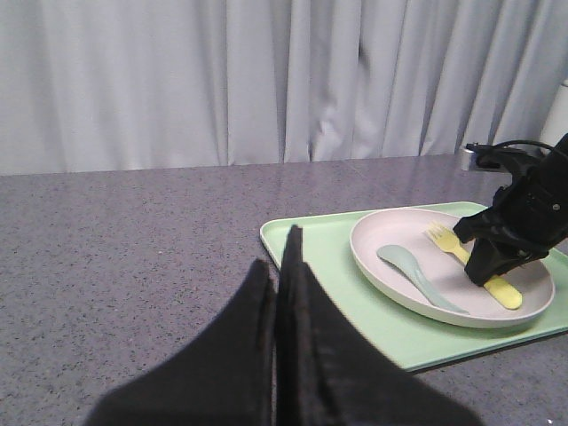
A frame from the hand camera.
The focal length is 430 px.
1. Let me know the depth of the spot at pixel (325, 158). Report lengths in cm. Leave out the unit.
84.9
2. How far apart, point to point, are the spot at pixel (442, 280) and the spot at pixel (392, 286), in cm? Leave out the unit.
6.5
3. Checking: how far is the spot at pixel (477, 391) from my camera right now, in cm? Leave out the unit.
37.0
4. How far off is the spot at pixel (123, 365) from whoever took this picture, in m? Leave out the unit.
0.363
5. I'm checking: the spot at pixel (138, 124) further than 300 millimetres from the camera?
yes
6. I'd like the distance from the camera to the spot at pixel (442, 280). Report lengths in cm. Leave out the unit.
50.5
